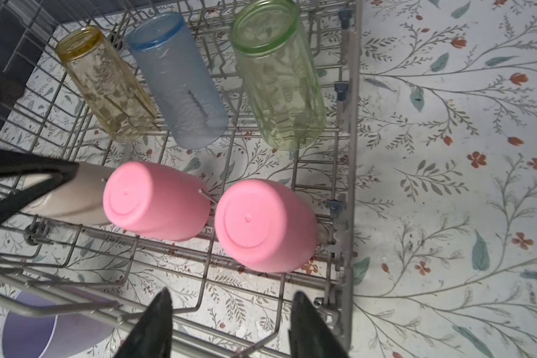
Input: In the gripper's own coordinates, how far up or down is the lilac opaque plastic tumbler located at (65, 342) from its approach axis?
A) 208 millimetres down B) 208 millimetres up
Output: A
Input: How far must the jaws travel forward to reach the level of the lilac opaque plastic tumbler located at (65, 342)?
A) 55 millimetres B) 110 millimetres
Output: B
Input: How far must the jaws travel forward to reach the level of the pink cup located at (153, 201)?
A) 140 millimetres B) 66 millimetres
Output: A
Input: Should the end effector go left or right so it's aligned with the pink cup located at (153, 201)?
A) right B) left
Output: B
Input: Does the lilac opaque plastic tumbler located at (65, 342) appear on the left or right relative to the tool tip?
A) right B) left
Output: B
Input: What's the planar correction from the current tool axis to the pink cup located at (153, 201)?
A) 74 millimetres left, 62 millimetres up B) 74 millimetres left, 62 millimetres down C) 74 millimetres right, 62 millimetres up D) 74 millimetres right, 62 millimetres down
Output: B
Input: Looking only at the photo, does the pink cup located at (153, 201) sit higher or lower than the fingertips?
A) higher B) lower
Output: A
